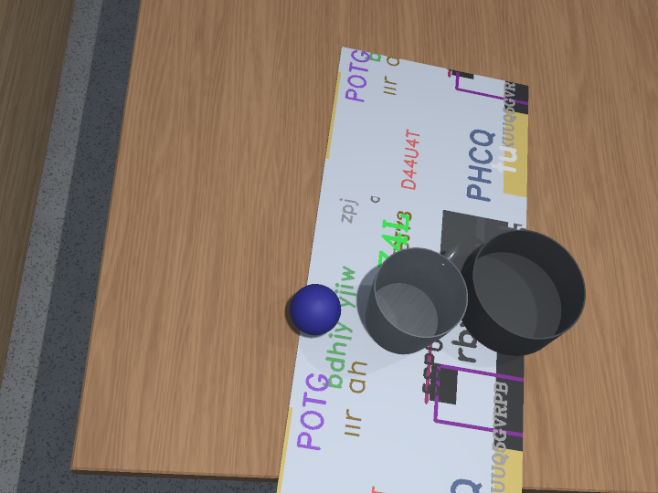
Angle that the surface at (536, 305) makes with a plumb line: 90 degrees
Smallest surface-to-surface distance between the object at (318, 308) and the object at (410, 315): 1 inch
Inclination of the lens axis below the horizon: 64 degrees
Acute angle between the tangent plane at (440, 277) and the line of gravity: 6 degrees
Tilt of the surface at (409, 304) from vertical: 90 degrees
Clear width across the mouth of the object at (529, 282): 4 inches
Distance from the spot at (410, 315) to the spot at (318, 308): 4 inches
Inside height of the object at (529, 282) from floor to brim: 2 inches
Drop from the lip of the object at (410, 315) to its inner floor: 3 inches
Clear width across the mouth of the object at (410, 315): 3 inches
